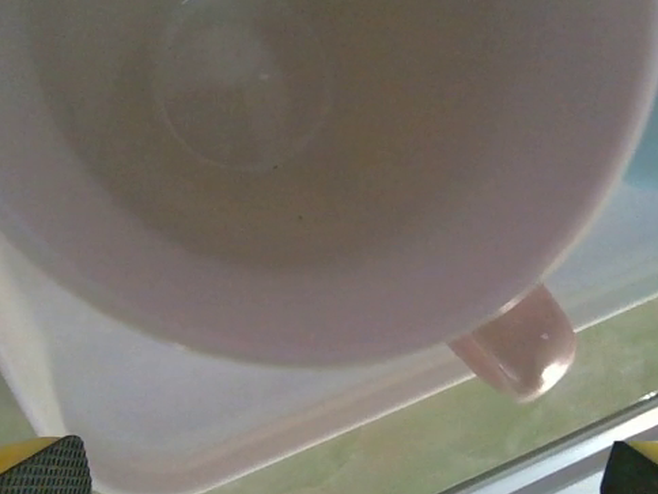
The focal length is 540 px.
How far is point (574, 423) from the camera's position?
0.684 ft

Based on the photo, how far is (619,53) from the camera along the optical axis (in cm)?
6.5

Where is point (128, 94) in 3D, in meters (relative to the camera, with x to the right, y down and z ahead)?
(-0.052, -0.039, 0.140)

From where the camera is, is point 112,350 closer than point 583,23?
No

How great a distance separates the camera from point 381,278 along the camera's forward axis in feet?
0.241

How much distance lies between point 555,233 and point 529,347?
0.024 m

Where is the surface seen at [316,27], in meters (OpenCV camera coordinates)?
(-0.003, -0.060, 0.149)

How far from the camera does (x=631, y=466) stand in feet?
0.290

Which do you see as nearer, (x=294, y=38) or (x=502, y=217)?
(x=502, y=217)

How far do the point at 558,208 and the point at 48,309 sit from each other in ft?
0.446

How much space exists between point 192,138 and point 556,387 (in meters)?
0.160

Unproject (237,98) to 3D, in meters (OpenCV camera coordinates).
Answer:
(-0.026, -0.041, 0.151)

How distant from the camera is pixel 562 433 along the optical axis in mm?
208

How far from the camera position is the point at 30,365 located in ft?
0.475

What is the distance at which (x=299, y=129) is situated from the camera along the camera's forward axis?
155 millimetres

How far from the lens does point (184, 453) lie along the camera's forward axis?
0.538 ft

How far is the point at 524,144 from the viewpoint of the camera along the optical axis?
0.076m

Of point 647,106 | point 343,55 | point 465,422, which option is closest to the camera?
point 647,106

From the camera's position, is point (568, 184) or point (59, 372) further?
point (59, 372)

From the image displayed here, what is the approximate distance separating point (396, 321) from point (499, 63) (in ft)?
0.151

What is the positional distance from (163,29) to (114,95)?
0.023 metres

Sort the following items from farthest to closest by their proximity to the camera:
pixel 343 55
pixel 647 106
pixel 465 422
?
1. pixel 465 422
2. pixel 343 55
3. pixel 647 106

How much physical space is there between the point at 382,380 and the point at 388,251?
0.107 metres
